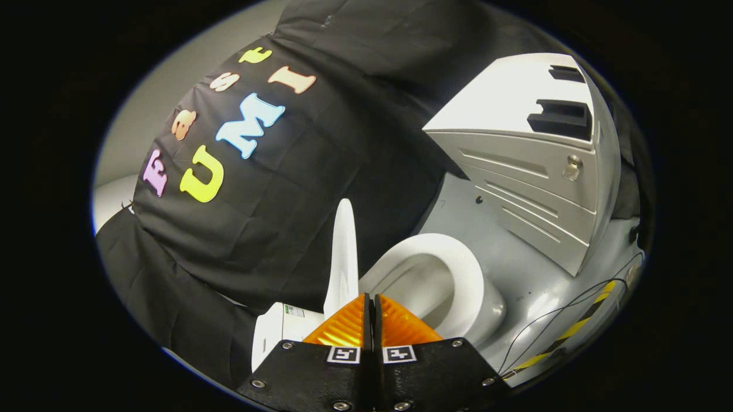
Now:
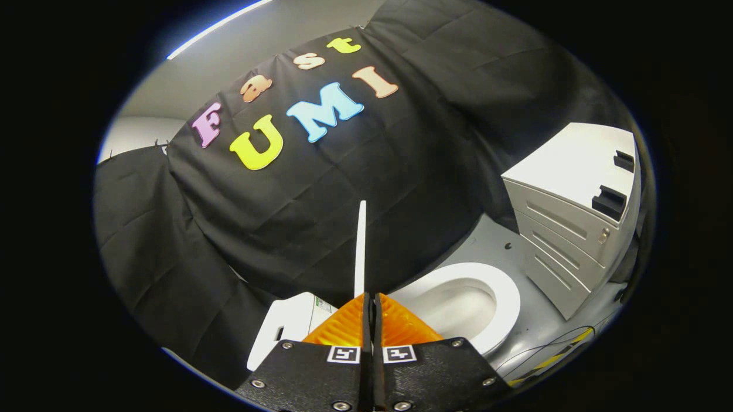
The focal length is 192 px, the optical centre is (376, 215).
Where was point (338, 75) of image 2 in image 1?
[254, 86]
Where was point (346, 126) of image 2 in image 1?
[273, 131]
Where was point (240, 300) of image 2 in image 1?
[243, 323]
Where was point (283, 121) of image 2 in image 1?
[215, 146]
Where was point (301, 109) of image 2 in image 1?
[227, 130]
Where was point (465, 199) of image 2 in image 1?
[420, 167]
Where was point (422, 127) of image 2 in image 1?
[349, 108]
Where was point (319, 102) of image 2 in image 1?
[241, 117]
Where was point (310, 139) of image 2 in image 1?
[244, 156]
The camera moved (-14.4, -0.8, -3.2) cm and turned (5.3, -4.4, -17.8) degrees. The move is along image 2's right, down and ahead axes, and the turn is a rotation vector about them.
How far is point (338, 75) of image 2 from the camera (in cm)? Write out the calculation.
In image 1: (254, 86)
Lens distortion: too large to triangulate
Estimated depth ≈ 82.6 cm
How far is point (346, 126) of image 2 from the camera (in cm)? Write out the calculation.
In image 1: (273, 131)
Lens distortion: too large to triangulate
Estimated depth ≈ 90.3 cm
